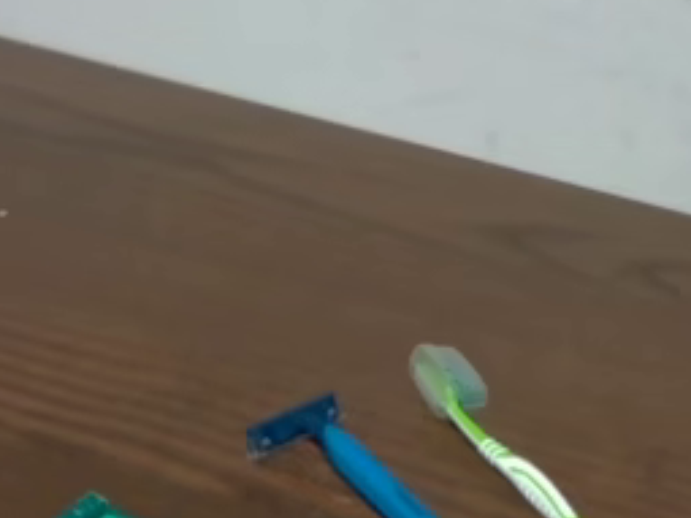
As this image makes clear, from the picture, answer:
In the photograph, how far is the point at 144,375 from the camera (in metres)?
0.391

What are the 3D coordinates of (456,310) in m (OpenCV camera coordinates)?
(0.058, 0.027, 0.458)

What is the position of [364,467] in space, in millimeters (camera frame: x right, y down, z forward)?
(8, 78, 331)

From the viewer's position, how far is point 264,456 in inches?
13.89

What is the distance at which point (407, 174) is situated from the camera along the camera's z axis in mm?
592

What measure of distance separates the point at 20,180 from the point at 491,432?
11.67 inches

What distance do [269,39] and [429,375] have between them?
33.5cm

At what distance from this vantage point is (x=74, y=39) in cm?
68.7

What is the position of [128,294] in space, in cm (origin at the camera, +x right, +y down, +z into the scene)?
(-9.6, 1.7, 44.1)

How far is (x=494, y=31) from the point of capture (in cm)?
58.4

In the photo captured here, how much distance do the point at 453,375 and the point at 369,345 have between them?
0.053 meters

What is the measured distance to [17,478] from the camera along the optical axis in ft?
1.104

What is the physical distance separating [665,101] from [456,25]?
0.484 feet

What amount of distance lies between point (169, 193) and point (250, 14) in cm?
17.0

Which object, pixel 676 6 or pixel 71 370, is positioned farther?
pixel 676 6

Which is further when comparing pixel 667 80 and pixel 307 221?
pixel 667 80

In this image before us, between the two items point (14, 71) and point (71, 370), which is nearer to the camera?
point (71, 370)

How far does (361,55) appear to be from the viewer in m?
0.623

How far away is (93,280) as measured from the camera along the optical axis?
448 millimetres

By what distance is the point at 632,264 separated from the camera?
52.0 cm

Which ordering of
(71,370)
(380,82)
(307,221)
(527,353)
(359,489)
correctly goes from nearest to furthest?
(359,489)
(71,370)
(527,353)
(307,221)
(380,82)

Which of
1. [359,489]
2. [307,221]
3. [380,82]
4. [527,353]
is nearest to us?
[359,489]

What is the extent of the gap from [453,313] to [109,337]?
16.0 centimetres
